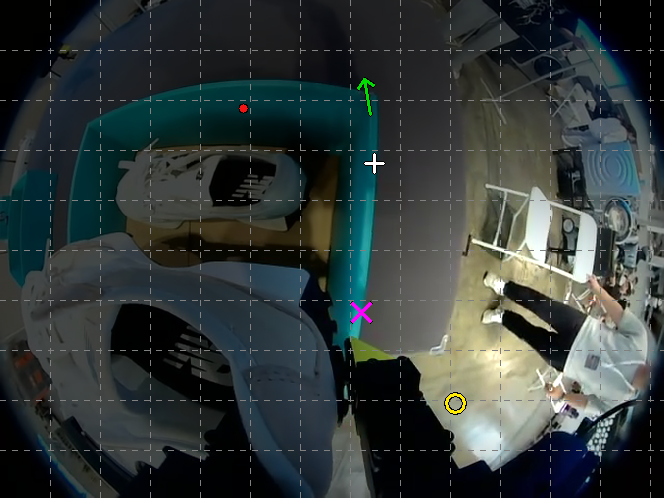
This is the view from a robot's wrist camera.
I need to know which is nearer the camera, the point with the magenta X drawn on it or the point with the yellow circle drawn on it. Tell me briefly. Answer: The point with the magenta X drawn on it.
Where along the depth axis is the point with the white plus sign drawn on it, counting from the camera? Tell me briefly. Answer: 16.5cm.
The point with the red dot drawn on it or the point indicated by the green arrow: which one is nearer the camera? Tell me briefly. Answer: That would be the point with the red dot drawn on it.
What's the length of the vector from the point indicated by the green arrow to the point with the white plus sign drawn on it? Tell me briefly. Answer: Just about 25.9cm.
